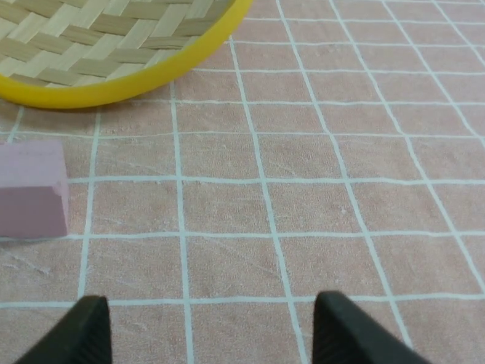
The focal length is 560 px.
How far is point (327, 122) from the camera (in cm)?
36.0
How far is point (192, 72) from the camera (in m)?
0.398
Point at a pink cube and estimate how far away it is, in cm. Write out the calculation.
Position in the image: (27, 194)
Opposite edges: (23, 141), (29, 237)
Size in the image = sqrt((29 - 23)**2 + (237 - 141)**2) = 96 px
Physical size ~ 4.7 cm
Distance = focal length * physical size / size in the image = 560 * 4.7 / 96 = 27.4 cm
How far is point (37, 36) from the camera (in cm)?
40.1
